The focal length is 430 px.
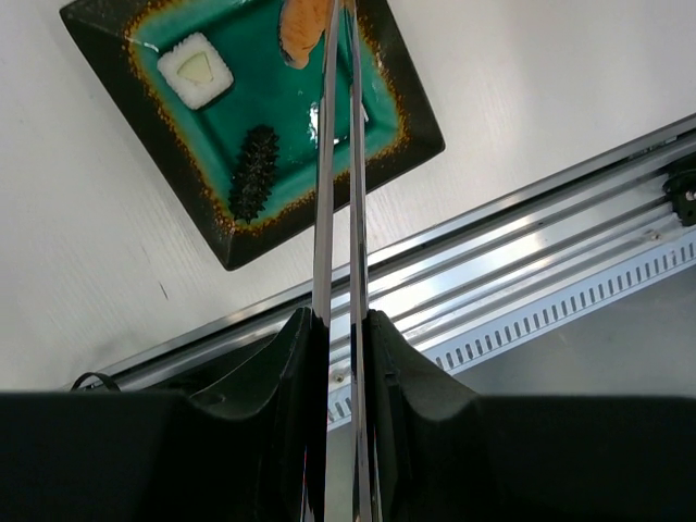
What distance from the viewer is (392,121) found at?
1.120 feet

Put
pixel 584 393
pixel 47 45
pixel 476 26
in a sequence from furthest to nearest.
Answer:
pixel 584 393 > pixel 476 26 > pixel 47 45

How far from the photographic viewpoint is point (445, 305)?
1.341 feet

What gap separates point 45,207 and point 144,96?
11.8cm

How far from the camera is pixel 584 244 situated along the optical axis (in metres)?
0.42

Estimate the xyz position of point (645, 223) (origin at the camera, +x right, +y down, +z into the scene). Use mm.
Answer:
(301, -42, 427)

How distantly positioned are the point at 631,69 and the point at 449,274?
0.25 metres

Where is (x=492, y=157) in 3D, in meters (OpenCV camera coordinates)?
(0.128, -0.097, 0.380)

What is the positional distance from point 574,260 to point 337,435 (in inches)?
11.58

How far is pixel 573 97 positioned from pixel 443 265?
0.19 metres

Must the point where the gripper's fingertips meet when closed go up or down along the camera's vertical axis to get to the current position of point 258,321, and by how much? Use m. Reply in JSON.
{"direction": "down", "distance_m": 0.032}

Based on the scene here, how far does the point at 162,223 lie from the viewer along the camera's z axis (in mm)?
341

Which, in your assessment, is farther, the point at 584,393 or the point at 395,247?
the point at 584,393

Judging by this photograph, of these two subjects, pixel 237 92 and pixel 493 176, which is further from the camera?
pixel 493 176

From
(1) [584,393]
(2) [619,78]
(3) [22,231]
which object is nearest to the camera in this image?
(3) [22,231]

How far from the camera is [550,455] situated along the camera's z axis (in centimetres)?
3.2

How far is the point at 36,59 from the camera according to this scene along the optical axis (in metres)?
0.30

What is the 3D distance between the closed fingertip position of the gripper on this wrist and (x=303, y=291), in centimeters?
24.1

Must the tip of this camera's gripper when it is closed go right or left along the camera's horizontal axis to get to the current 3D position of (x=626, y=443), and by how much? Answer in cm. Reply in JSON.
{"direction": "right", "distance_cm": 2.3}

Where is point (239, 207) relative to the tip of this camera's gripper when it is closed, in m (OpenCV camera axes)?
(-0.083, -0.064, 0.178)

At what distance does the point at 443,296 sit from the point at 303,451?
32.4cm

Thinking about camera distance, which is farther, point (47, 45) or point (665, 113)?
point (665, 113)

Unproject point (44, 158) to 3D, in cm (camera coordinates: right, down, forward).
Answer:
(-22.9, -8.0, 31.4)

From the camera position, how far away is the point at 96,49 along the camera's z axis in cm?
28.1

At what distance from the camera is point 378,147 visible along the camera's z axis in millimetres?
345

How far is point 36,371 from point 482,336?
0.40m

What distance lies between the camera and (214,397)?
71 mm
